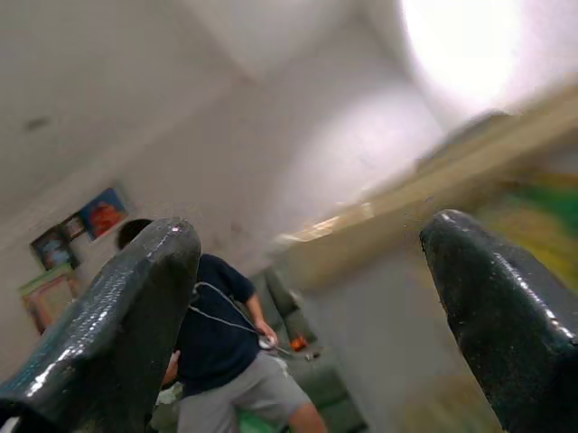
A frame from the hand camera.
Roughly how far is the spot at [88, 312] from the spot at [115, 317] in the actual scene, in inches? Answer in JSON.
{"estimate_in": 0.2}
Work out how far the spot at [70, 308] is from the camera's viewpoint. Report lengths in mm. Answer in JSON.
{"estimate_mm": 62}
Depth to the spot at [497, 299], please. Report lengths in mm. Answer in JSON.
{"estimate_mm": 69}
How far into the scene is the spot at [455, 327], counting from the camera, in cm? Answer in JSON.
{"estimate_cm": 8.6}
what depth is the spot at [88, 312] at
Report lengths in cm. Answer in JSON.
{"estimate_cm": 6.0}
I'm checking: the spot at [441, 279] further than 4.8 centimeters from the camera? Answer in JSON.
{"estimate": true}
